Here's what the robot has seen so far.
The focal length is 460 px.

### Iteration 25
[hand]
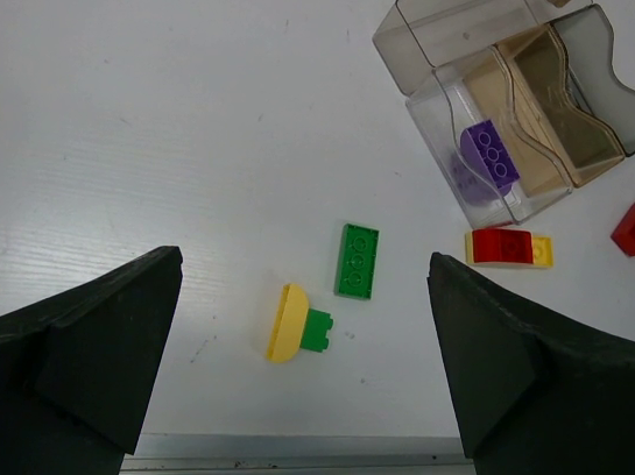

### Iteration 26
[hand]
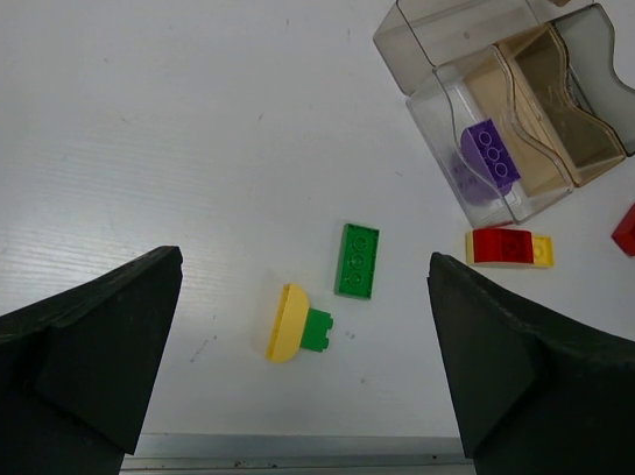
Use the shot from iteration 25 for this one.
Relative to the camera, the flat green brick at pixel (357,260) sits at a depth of 41.2 cm.
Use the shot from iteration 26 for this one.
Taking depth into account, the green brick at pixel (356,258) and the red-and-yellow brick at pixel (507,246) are 14.5 cm apart.
